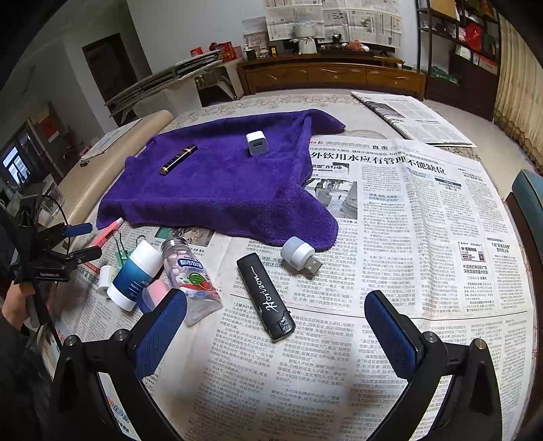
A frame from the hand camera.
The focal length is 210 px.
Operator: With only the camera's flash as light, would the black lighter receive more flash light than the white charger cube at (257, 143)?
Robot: Yes.
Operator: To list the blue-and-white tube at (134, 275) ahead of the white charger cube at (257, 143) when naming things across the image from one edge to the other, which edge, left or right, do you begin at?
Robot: Left.
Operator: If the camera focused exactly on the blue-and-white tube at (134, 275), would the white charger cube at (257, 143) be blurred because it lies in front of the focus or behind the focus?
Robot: Behind the focus.
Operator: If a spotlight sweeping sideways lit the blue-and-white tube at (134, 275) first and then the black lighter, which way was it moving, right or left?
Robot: Right.
